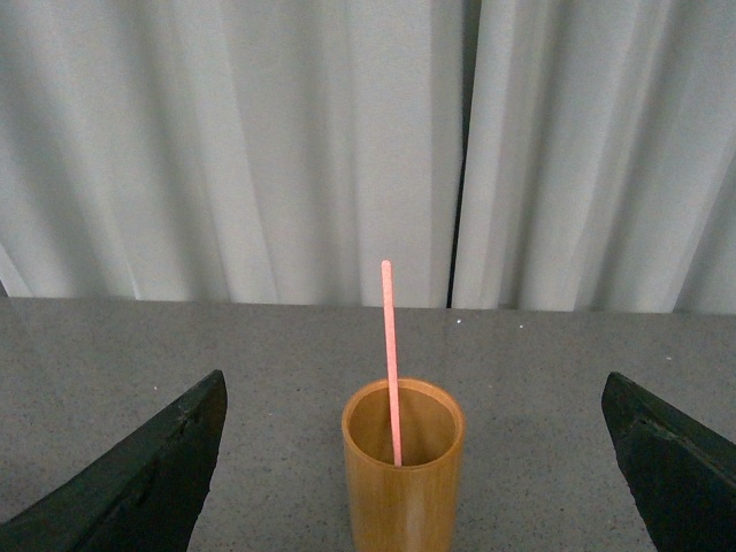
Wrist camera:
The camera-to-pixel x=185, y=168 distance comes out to 61.1 cm.
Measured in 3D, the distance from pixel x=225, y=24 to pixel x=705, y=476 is 53.7 cm.
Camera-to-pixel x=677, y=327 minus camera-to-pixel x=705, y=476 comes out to 53.1 cm.
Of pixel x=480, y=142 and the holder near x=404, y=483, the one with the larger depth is pixel x=480, y=142.
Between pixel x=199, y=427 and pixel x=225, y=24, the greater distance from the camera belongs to pixel x=225, y=24.
